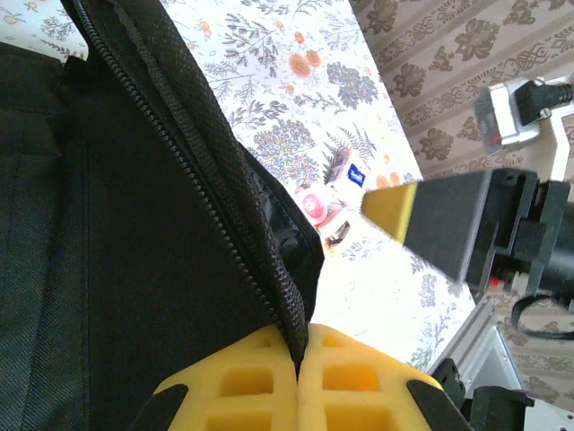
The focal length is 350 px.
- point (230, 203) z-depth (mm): 72
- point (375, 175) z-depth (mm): 594
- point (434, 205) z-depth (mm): 181
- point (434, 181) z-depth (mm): 181
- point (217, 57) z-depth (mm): 453
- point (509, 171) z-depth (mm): 174
